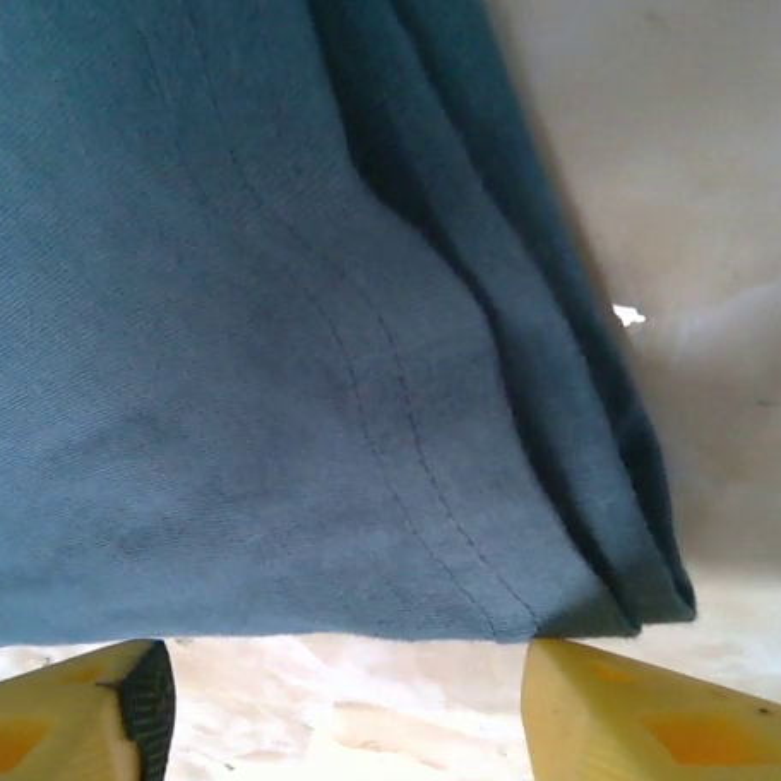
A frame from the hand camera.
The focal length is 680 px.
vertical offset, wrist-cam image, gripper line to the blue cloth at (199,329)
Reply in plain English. In the end effector frame, the vertical misalignment between the approach axis and the blue cloth is 4.4 cm up.
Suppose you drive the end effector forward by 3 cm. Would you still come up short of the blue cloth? no
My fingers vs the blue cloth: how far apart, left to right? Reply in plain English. Relative to the jaws, the side-to-side position of the blue cloth is 2.0 cm to the left.
